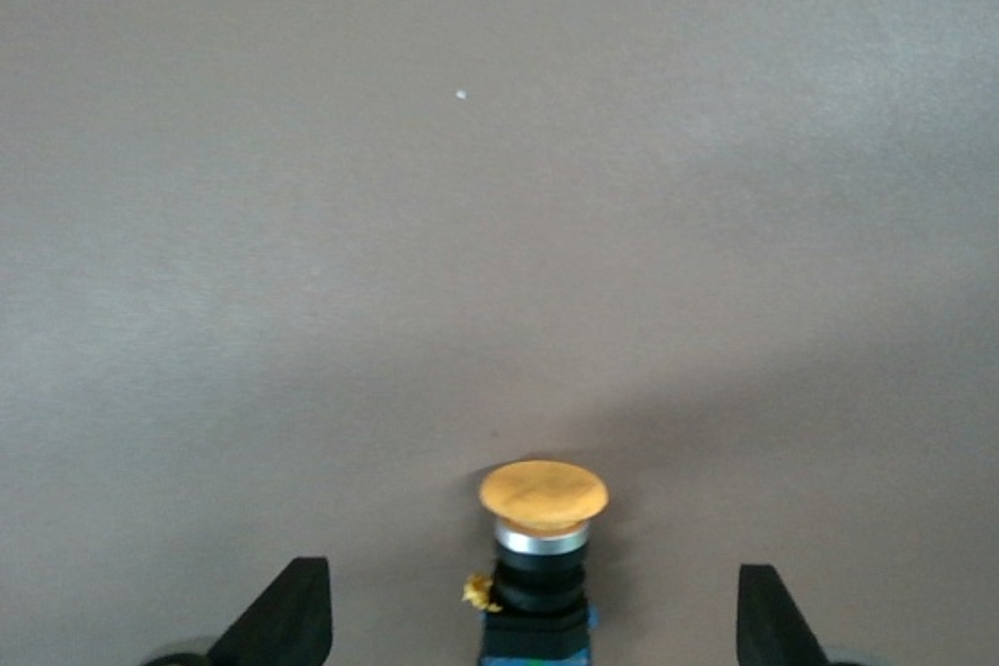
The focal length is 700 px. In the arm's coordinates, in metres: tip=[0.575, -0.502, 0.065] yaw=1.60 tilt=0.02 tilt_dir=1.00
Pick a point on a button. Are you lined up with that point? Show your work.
Button: pixel (537, 595)
Going straight down, the gripper lands at: (541, 538)
Offset right in the image: about -0.002 m
Offset up in the image: about -0.019 m
Image right, in the arm's axes = (cos(yaw), sin(yaw)) = (cos(1.60), sin(1.60)) = (-0.029, 1.000)
Image up, in the arm's axes = (-sin(yaw), cos(yaw)) = (-1.000, -0.029)
Move = offset right * image right + offset up * image up = -0.002 * (-0.029, 1.000) + (-0.019) * (-1.000, -0.029) = (0.019, -0.001) m
Target = tip + move = (0.575, -0.502) + (0.019, -0.001) = (0.594, -0.503) m
Distance to move = sqrt(0.019^2 + (-0.001)^2) = 0.019 m
Lined up (within 0.02 m)? 0.019 < 0.02, so yes
